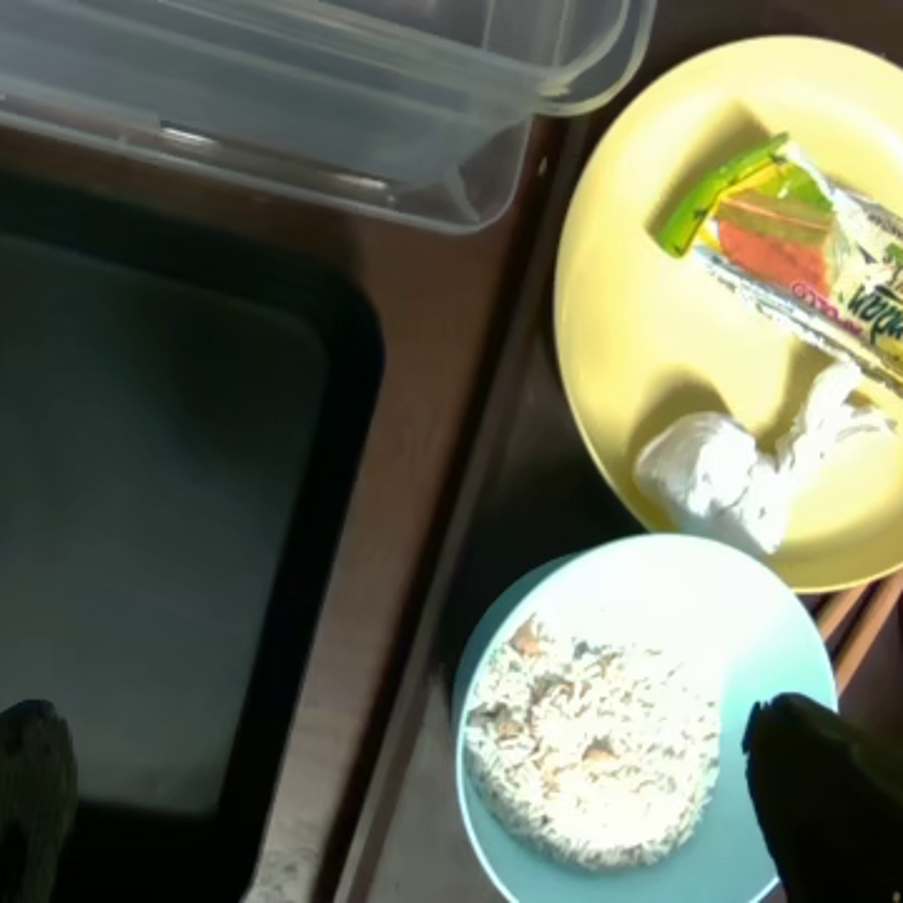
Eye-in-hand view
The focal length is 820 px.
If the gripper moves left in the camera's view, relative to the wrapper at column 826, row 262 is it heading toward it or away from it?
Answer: away from it
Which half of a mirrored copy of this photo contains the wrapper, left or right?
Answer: left
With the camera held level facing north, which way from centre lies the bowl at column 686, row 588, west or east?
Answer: east
